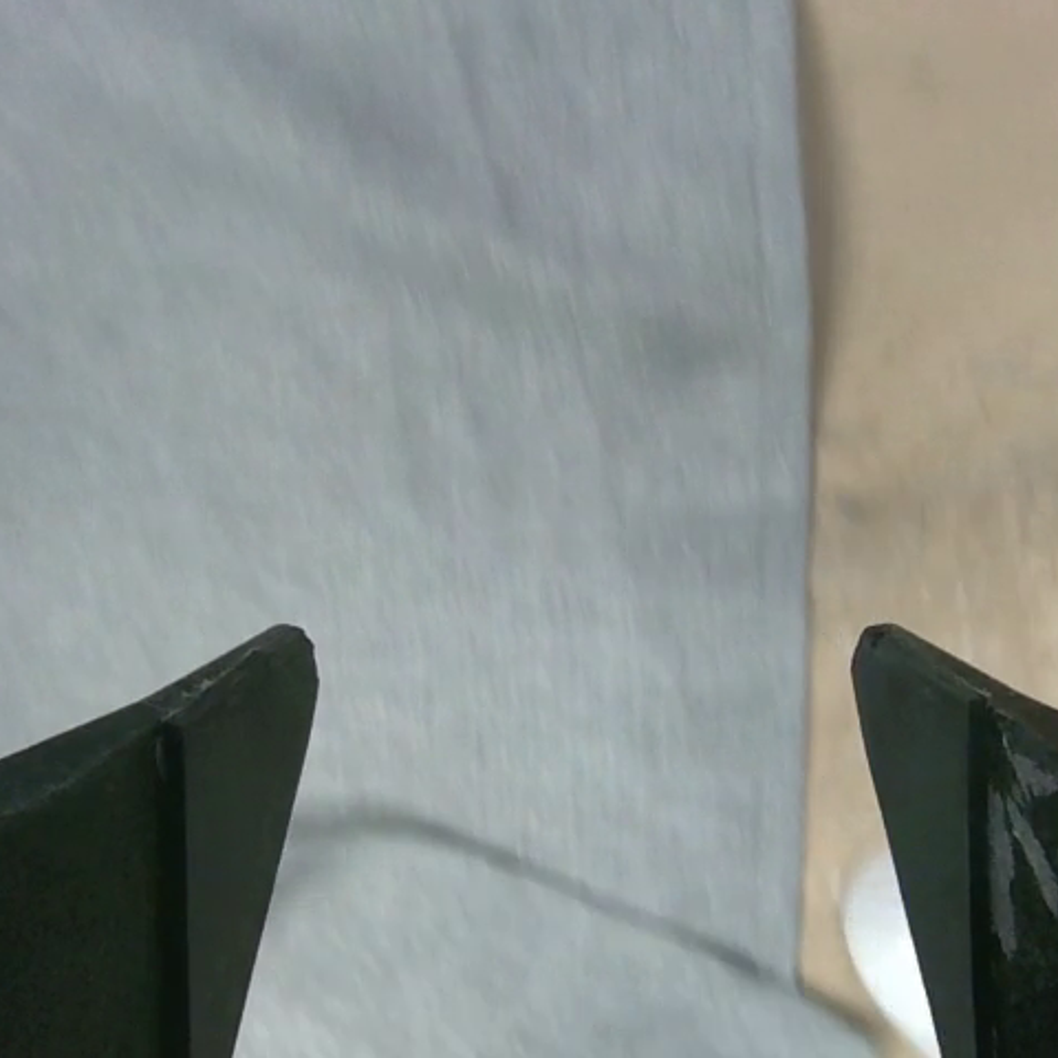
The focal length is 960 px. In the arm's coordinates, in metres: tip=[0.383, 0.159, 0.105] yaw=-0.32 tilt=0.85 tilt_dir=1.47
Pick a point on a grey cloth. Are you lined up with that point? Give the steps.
Grey cloth: pixel (208, 318)
Going straight down, the gripper lands at: (675, 578)
Error right in the picture ≈ -0.128 m
Error up in the picture ≈ 0.068 m
Picture right, in the arm's axes = (cos(yaw), sin(yaw)) = (cos(-0.32), sin(-0.32)) = (0.949, -0.315)
Picture up, in the arm's axes = (-sin(yaw), cos(yaw)) = (0.315, 0.949)
Move = error right * picture right + error up * picture up = -0.128 * (0.949, -0.315) + 0.068 * (0.315, 0.949) = (-0.100, 0.105) m
New position = tip + move = (0.383, 0.159) + (-0.100, 0.105) = (0.283, 0.264) m
Distance to move = sqrt((-0.100)^2 + 0.105^2) = 0.145 m
Lined up (within 0.02 m)? 0.145 >= 0.02, so no
